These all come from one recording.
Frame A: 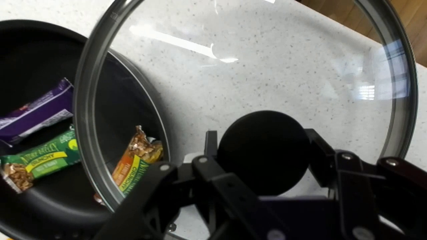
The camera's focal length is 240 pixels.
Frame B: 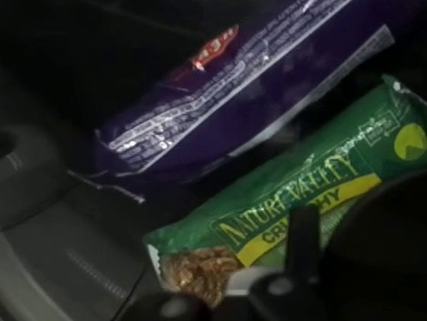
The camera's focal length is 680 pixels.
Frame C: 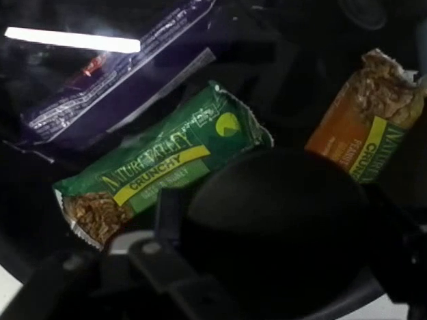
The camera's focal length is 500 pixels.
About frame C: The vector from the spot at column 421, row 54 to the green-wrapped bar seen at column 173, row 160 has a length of 14 cm.
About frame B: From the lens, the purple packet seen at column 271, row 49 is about 22 cm away.
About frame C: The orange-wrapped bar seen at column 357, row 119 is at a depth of 28 cm.
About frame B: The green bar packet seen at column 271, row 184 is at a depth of 26 cm.
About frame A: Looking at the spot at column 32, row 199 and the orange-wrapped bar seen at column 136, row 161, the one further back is the spot at column 32, row 199.
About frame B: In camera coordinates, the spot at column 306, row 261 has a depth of 14 cm.
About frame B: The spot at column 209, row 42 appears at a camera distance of 25 cm.
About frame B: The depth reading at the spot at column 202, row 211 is 27 cm.
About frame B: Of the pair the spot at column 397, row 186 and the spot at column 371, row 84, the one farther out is the spot at column 371, row 84.
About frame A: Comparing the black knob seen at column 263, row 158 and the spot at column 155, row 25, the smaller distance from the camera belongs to the black knob seen at column 263, row 158.
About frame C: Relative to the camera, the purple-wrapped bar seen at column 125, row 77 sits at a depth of 25 cm.
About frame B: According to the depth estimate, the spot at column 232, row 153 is 24 cm from the camera.
